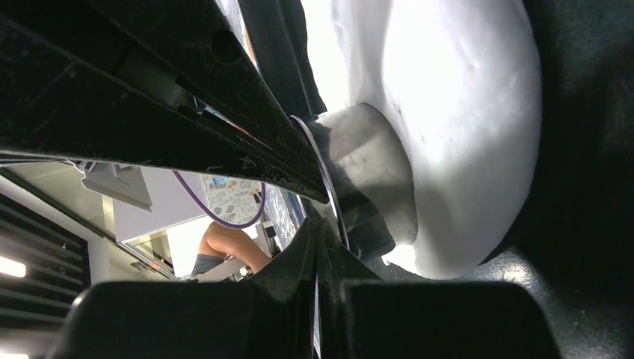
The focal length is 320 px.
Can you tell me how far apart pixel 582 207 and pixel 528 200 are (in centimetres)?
1.3

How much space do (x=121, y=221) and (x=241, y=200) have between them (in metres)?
0.88

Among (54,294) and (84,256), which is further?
(84,256)

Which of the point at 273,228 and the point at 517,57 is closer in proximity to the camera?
the point at 517,57

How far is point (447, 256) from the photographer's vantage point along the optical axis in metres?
0.10

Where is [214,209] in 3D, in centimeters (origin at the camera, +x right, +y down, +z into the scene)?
(-76.7, 18.8, 235.6)

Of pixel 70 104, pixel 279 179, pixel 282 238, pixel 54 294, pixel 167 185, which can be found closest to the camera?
pixel 70 104

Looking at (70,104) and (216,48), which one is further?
(216,48)

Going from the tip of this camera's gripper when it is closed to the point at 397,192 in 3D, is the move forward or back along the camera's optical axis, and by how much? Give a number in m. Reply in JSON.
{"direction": "back", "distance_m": 0.036}

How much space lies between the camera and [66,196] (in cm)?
364.6

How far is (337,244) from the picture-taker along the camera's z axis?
105 millimetres

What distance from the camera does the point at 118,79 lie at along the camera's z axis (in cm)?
6.6

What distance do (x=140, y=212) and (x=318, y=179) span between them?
2.58 meters

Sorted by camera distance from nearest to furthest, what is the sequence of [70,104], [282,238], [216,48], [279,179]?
[70,104]
[216,48]
[279,179]
[282,238]

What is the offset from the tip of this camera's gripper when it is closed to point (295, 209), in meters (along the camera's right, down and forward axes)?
(-0.030, 0.015, 0.261)

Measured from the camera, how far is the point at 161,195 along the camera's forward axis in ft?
7.83

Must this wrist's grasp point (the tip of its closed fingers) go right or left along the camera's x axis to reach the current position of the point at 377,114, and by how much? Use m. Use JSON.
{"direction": "right", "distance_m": 0.023}

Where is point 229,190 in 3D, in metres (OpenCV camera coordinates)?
(-0.668, 0.052, 2.397)

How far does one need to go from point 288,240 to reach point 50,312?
3.71 meters

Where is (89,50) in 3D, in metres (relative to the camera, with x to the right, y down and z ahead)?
(-0.044, -0.026, 0.062)

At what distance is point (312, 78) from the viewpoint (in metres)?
0.21

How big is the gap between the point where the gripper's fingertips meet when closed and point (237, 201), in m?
2.30

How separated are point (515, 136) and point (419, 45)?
0.03m

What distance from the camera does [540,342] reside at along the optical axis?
0.03m

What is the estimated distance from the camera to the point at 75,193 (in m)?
3.67

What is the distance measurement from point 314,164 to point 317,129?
0.044ft

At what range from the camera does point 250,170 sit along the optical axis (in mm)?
105
